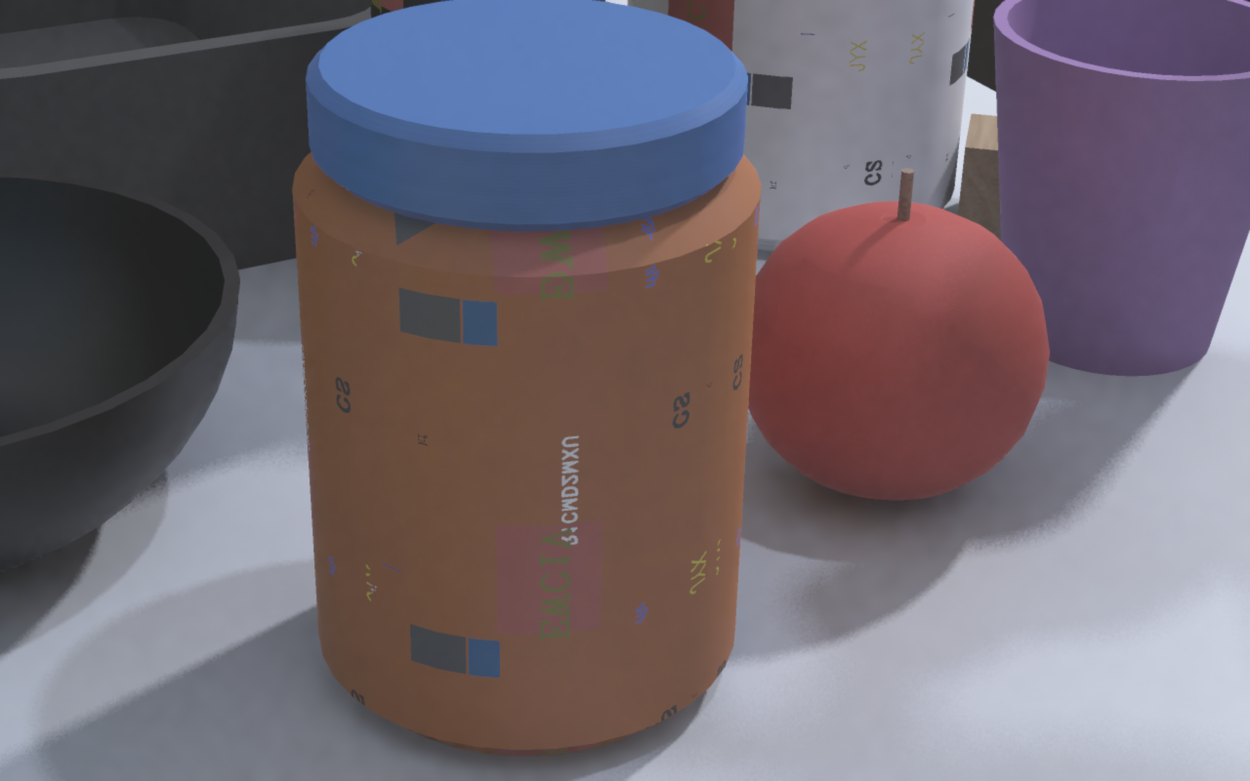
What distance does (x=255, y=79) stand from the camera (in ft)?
1.612

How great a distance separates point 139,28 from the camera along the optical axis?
0.664 m

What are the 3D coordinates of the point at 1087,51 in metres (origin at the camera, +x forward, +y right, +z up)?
(0.489, 0.110, 0.081)

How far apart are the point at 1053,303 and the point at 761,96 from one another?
3.55 inches

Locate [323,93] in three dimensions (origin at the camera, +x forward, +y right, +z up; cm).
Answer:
(30.6, -4.5, 4.4)

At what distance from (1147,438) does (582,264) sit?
0.193 metres

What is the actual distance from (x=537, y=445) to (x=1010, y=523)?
13.9cm

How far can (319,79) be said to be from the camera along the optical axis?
0.310 m

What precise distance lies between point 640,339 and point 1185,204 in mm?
186

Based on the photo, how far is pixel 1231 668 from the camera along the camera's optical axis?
37.1 centimetres

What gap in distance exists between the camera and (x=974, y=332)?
387 millimetres

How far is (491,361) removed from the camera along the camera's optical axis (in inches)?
11.90

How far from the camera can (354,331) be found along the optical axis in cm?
31.0

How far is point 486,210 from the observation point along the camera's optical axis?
29.4 cm

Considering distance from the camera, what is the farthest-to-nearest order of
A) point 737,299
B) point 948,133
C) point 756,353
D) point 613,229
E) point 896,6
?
point 948,133, point 896,6, point 756,353, point 737,299, point 613,229

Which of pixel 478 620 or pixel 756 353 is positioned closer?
pixel 478 620

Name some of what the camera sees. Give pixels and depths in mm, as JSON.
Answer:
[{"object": "cup", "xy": [1125, 171], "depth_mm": 441}]
